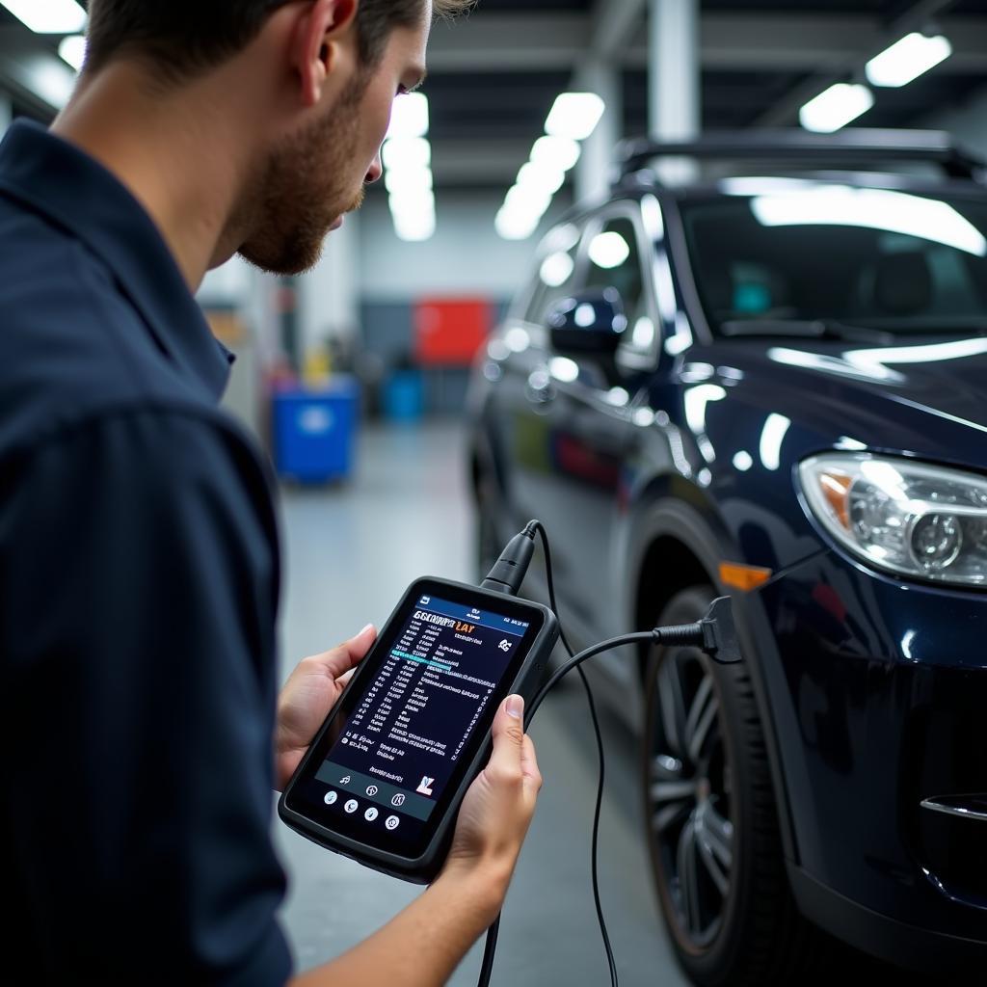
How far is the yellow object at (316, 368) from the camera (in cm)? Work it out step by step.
Opposite edges: (317, 346), (317, 385)
Actual size ~ 38.1 cm
Size in pixels = 385 - 346 = 39 px
Focal length ~ 1060 px
Depth = focal length * actual size / size in pixels = 1060 * 38.1 / 39 = 1035.5 cm
